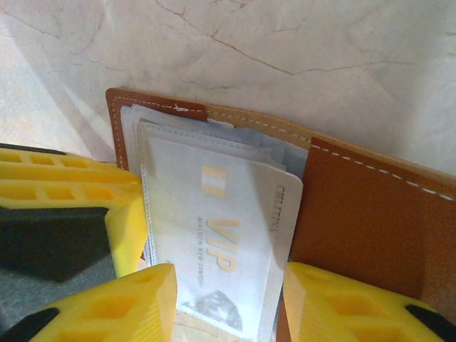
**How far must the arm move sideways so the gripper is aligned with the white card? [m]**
0.006 to the left

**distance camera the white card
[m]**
0.109

